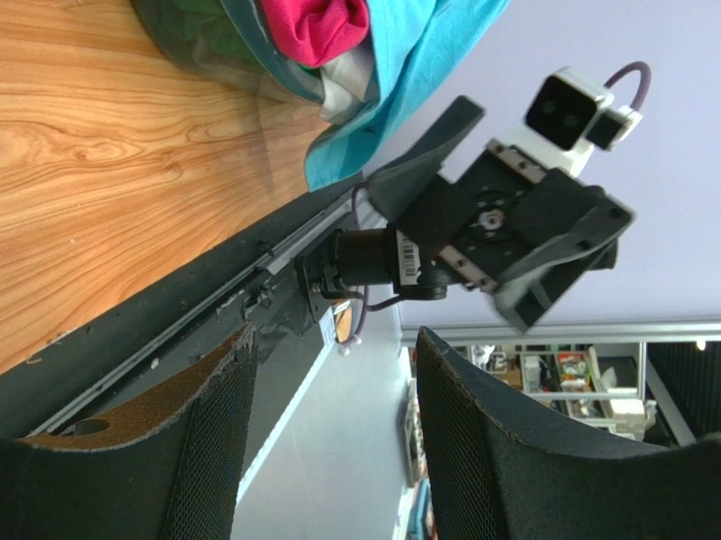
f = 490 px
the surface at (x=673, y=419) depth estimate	458.1 cm.
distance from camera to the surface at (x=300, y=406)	44.5 cm.
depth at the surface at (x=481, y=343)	85.7 cm.
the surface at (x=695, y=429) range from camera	444.2 cm.
